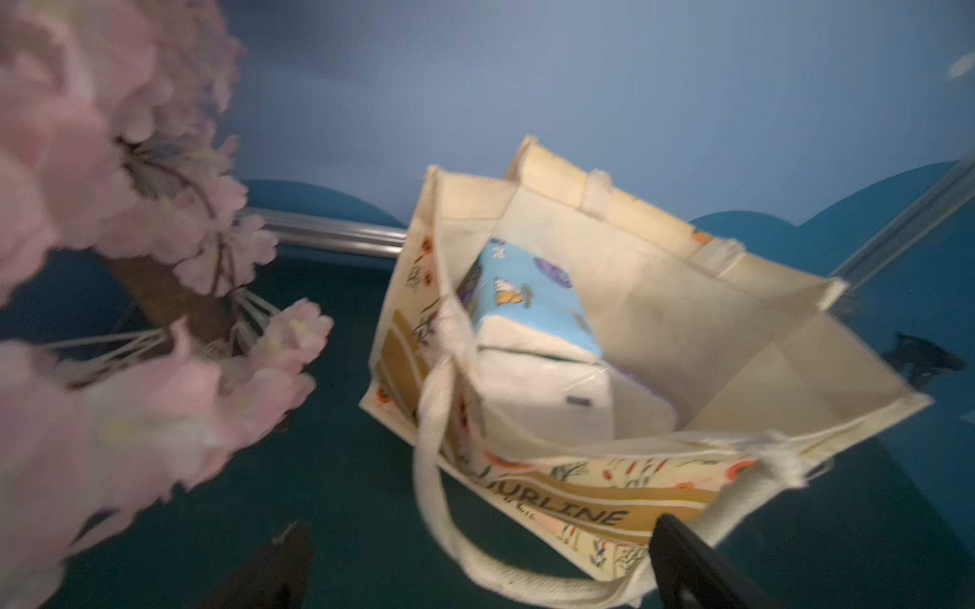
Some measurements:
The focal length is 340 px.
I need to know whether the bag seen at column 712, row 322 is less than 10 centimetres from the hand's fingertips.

no

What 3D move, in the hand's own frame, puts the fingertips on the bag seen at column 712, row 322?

19.9 centimetres to the right, 4.9 centimetres down and 19.9 centimetres forward

